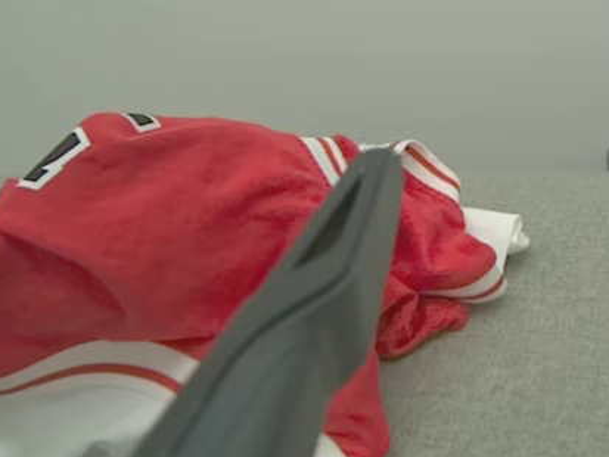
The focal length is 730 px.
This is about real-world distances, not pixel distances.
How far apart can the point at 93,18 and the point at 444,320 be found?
0.738 metres

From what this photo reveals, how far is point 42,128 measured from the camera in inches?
42.20

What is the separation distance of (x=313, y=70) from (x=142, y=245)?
0.589 meters

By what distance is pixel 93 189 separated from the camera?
0.792 feet

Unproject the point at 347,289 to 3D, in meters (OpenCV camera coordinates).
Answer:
(0.005, 0.007, 0.086)

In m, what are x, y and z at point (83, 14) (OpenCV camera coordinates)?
(-0.246, -0.250, 0.926)

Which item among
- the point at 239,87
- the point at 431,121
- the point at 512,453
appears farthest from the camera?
the point at 239,87

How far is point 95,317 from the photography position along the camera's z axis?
0.832 ft

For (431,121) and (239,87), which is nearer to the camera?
(431,121)

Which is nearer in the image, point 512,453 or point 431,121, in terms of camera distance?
point 512,453

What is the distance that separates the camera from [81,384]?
0.269 meters

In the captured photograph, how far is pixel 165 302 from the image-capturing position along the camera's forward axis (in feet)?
0.822

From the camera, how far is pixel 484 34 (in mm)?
676

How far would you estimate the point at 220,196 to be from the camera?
9.87 inches

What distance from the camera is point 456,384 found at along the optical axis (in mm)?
282

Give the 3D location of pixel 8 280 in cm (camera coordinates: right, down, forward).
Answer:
(-8.0, 1.3, 24.3)

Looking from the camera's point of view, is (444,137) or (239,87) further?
(239,87)

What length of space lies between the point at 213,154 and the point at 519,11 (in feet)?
1.573

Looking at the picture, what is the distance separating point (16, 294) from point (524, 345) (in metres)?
0.171

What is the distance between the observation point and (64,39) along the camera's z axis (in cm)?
96.4

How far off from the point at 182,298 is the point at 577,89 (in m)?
0.517

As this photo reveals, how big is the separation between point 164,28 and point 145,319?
681 millimetres

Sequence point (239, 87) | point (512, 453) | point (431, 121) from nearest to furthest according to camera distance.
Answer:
point (512, 453) < point (431, 121) < point (239, 87)
